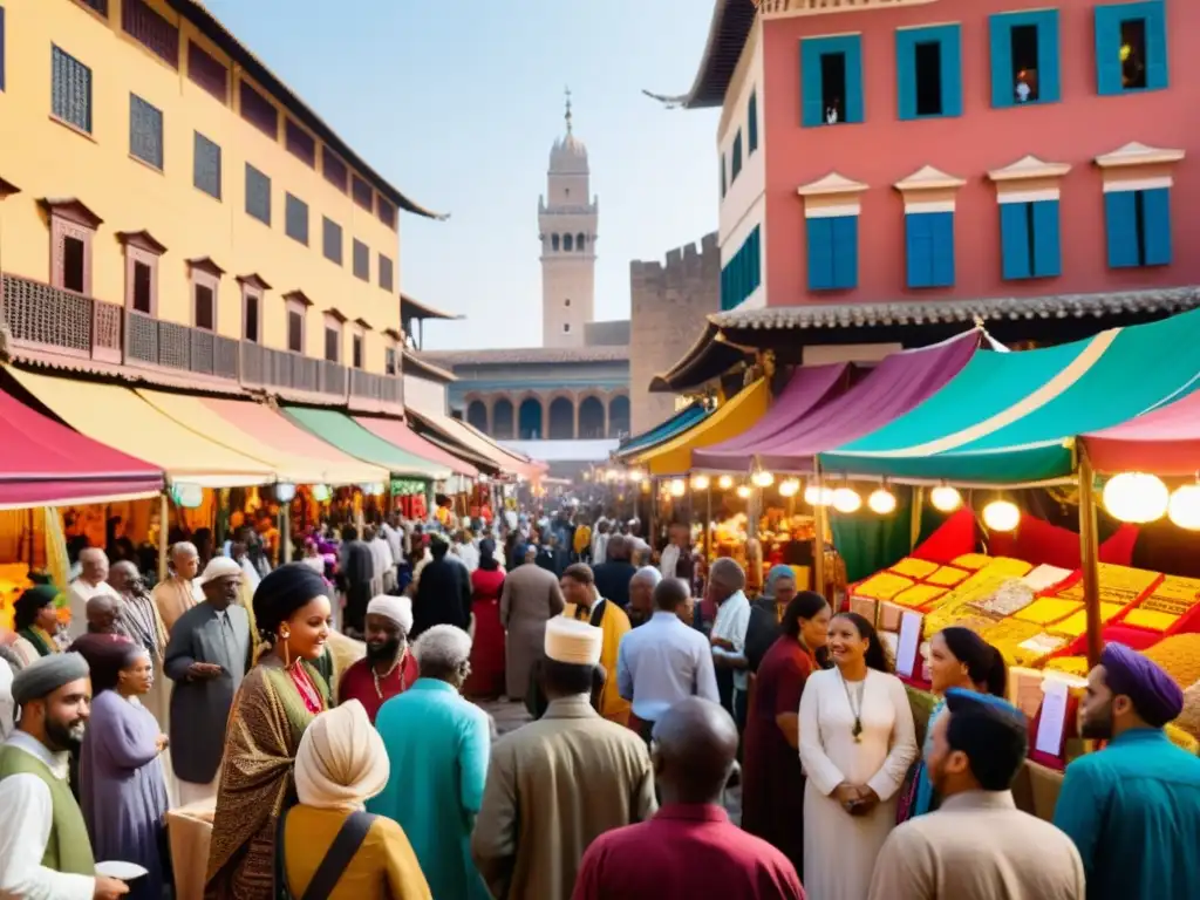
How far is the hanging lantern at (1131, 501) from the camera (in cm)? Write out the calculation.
Edge pixels: (1102, 498), (1169, 498)
Real size ≈ 29.8 cm
Size in the image = 1169 - 1102 = 67 px
Focal length ≈ 960 px
Depth = focal length · real size / size in the image = 960 · 29.8 / 67 = 427.0 cm
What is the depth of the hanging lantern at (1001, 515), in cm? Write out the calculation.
Edge pixels: (981, 515), (1021, 515)
Real size ≈ 26.7 cm
Size in the image = 1021 - 981 = 40 px
Depth = focal length · real size / size in the image = 960 · 26.7 / 40 = 640.8 cm
